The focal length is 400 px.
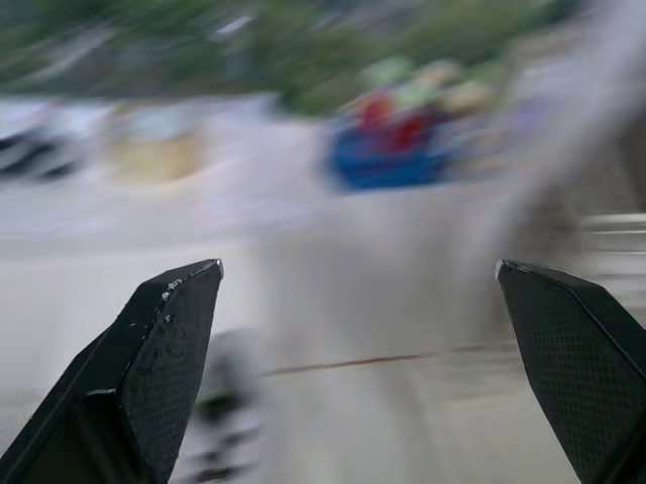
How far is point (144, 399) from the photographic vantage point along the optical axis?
6.2 cm

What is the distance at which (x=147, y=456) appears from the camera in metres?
0.062

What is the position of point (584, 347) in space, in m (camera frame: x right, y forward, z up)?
(0.045, 0.069, -0.019)

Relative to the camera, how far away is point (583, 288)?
0.075 m

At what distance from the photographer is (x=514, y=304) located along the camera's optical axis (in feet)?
0.313

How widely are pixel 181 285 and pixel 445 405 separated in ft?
0.738

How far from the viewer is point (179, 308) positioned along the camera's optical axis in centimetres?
7.4

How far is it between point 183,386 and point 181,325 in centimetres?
1.2

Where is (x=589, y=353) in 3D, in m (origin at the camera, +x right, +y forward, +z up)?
(0.045, 0.067, -0.019)

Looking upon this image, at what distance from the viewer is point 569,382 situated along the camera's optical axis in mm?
72

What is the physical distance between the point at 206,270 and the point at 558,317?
0.074m

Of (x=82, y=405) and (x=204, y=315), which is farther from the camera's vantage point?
(x=204, y=315)

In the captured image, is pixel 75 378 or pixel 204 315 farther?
pixel 204 315

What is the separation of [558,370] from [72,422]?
8.3cm

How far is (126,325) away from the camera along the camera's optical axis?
6.5 centimetres

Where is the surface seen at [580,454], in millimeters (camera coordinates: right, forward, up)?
(45, 69, -38)

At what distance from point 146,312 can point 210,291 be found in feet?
0.083

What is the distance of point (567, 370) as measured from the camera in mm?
73

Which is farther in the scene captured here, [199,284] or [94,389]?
[199,284]

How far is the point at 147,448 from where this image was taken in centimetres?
6.2
